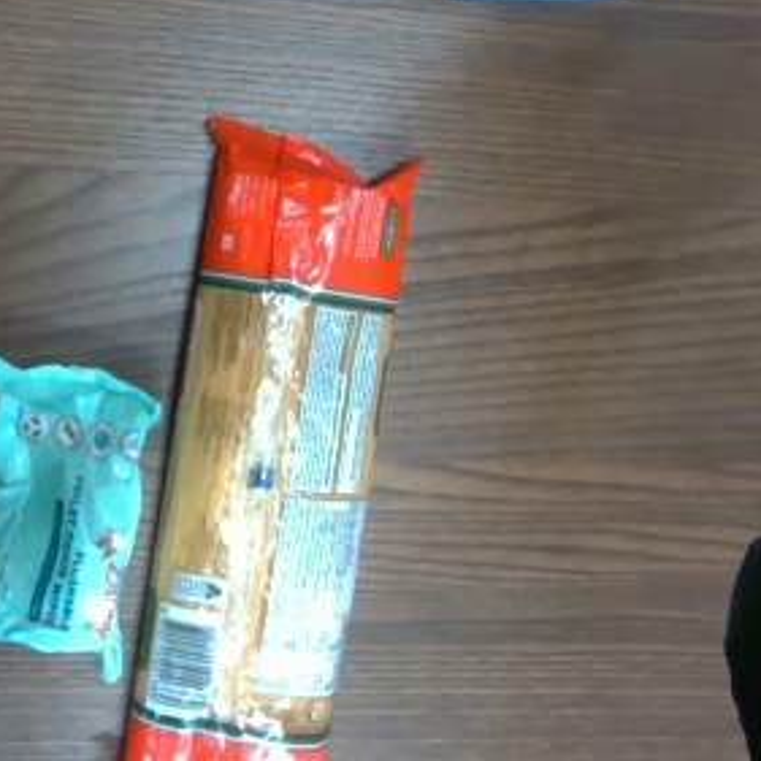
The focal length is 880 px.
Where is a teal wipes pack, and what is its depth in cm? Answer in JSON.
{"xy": [69, 421], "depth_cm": 35.4}
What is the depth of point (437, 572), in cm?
40.0
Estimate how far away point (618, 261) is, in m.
0.413
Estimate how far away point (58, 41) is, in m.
0.374
